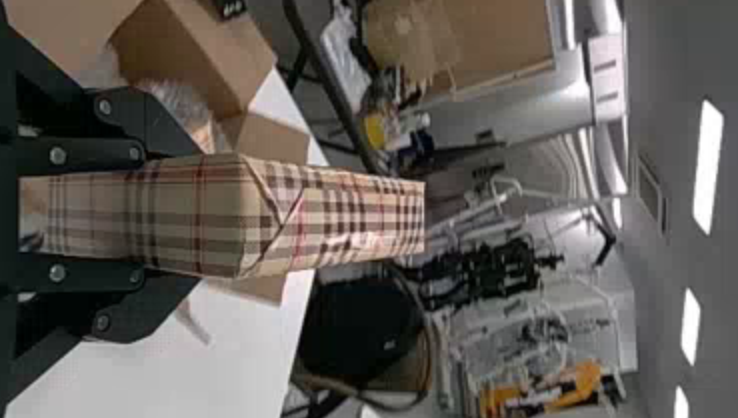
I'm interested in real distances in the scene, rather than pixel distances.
Give me the direct distance from pixel (x=603, y=5) to pixel (x=711, y=375). No need to be exact. Say it as you would aloud. -> Four hundred sixteen centimetres.
which one closer to camera, pixel (x=711, y=375) or pixel (x=385, y=281)? -> Pixel (x=385, y=281).
i need the depth for pixel (x=579, y=367)
No need to be exact. Say it as you would aloud. -> Five hundred forty-six centimetres.
how far pixel (x=579, y=367) from pixel (x=59, y=395)
No need to be exact. Say it as you would aloud. -> Six hundred twenty-one centimetres.
